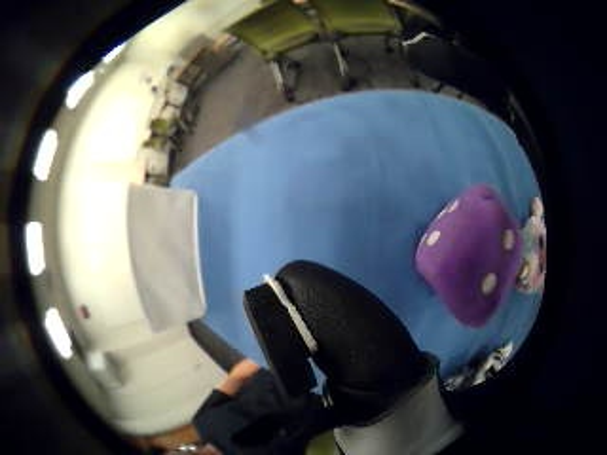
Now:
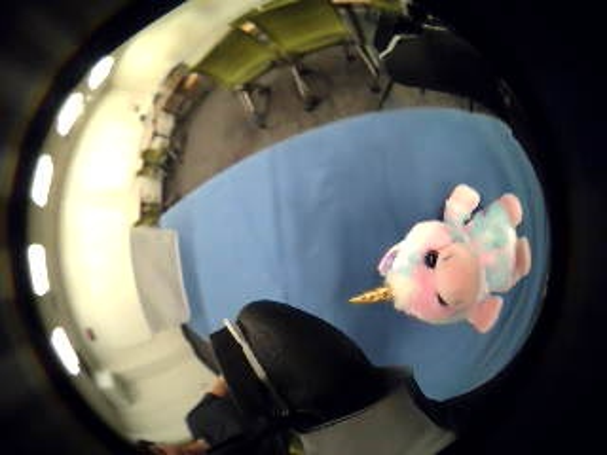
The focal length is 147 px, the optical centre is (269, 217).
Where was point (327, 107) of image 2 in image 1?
[364, 88]
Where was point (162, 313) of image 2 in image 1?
[169, 307]
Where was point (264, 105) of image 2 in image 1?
[293, 80]
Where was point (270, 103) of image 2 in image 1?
[299, 79]
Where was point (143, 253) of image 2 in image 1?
[147, 221]
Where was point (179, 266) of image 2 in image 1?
[197, 243]
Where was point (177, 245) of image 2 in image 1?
[197, 214]
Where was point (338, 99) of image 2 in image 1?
[377, 84]
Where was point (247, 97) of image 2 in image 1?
[277, 68]
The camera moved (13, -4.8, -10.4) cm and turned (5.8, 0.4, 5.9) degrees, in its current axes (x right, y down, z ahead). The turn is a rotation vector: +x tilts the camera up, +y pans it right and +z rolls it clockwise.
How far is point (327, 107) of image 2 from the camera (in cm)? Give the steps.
In image 1: (364, 88)
Lens distortion: too large to triangulate
Estimated depth ≈ 83.2 cm
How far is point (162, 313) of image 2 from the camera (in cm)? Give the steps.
In image 1: (169, 307)
Lens distortion: too large to triangulate
Estimated depth ≈ 33.6 cm
